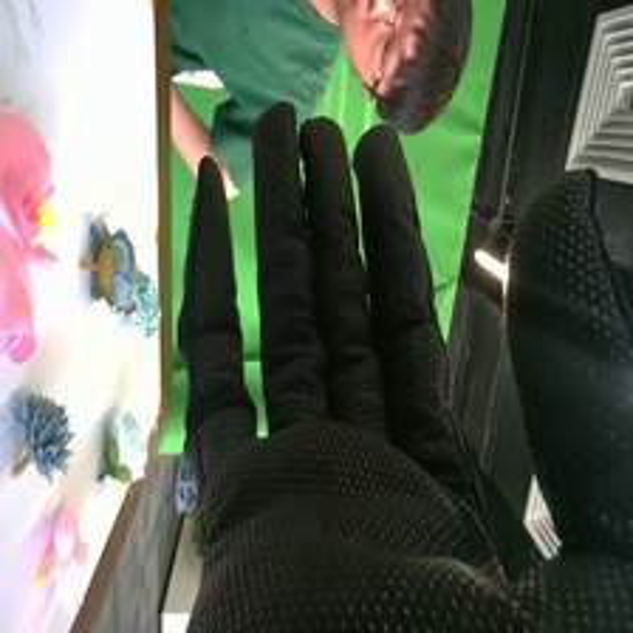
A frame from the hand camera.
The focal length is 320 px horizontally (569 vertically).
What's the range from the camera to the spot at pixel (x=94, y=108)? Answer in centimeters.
Close to 26 cm.
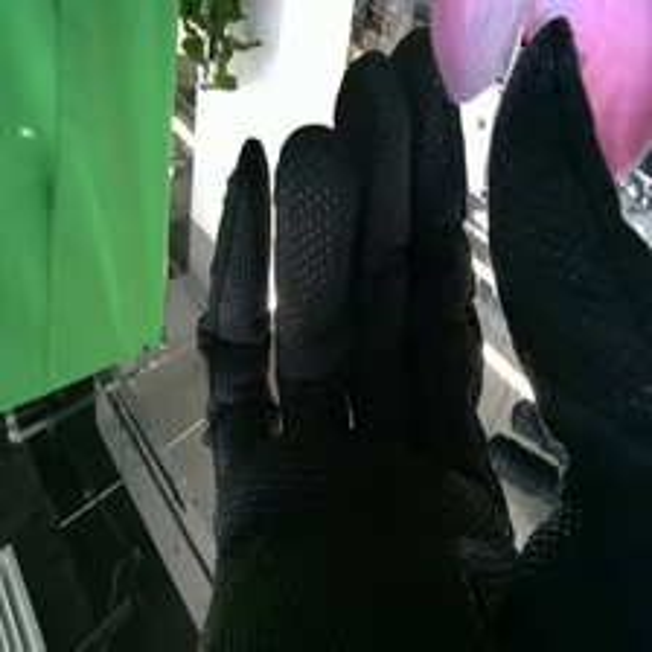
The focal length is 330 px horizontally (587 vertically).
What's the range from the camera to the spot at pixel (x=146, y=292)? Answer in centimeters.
Close to 124 cm.
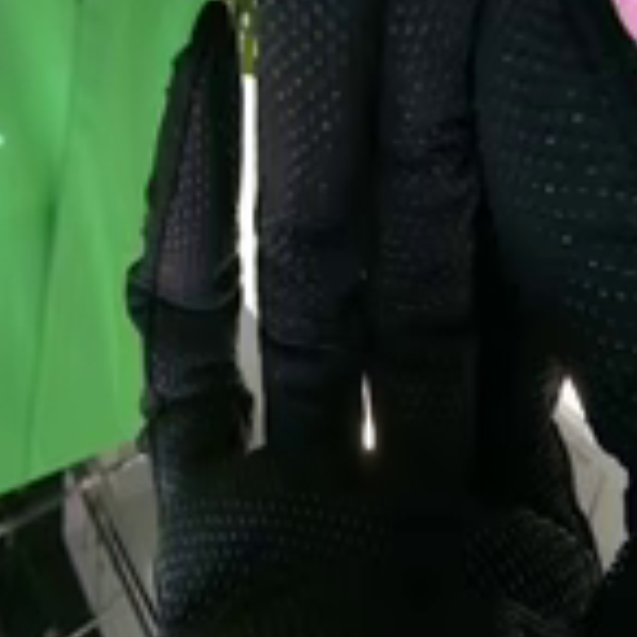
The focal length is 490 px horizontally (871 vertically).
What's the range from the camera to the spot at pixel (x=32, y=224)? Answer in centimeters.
Close to 109 cm.
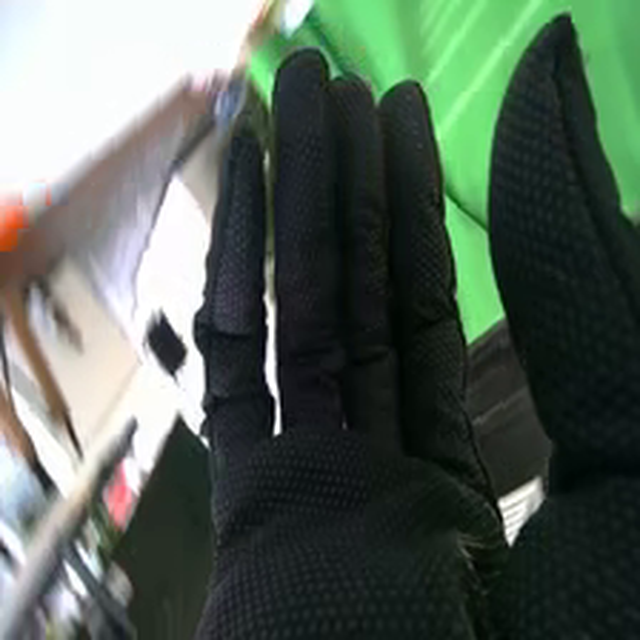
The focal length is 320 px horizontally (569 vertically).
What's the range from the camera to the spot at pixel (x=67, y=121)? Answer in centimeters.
Close to 12 cm.
